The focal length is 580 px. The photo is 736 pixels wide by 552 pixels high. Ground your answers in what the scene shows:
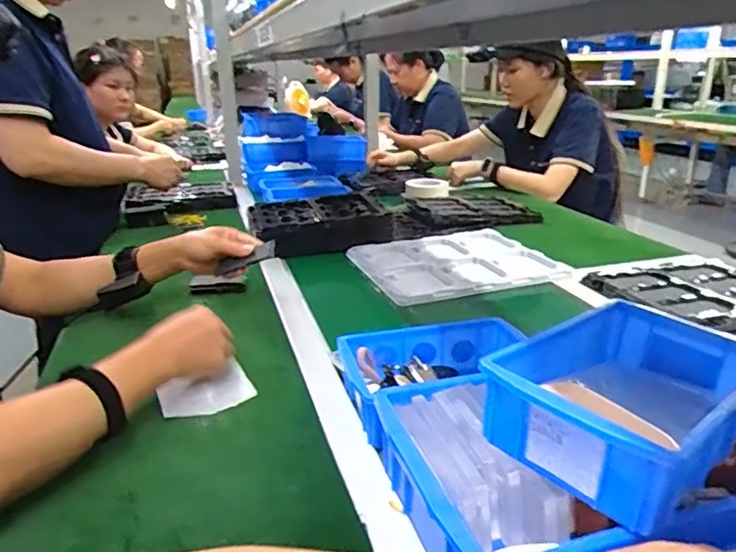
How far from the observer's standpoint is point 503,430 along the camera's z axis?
0.389 meters

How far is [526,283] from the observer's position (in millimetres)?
953

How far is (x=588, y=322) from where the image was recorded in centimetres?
46.6

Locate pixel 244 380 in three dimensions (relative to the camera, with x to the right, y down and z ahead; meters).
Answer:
(-0.147, 0.124, 0.683)

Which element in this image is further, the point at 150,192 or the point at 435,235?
the point at 150,192

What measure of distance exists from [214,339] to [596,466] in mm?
437

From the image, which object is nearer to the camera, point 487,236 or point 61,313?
point 61,313

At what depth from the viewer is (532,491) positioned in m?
0.419

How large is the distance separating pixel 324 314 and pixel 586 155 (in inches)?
39.29

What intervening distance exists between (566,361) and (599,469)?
0.124m

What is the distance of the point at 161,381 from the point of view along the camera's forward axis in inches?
24.77

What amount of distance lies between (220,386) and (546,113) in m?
1.462

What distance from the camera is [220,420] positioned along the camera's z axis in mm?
612

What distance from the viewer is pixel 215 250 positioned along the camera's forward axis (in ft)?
2.783

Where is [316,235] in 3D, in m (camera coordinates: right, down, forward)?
(-0.106, -0.084, 1.190)

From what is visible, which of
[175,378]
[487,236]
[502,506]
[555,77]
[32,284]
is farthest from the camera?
[555,77]

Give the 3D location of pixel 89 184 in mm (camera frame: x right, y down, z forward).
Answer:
(-561, -185, 1159)

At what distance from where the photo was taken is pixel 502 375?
0.377 meters

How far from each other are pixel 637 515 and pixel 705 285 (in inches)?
27.81

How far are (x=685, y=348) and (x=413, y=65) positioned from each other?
2467mm

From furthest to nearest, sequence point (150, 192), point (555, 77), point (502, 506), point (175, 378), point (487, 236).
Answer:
point (555, 77) > point (150, 192) > point (487, 236) > point (175, 378) > point (502, 506)

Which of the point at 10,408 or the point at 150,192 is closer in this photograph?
the point at 10,408

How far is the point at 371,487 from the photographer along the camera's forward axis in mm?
821
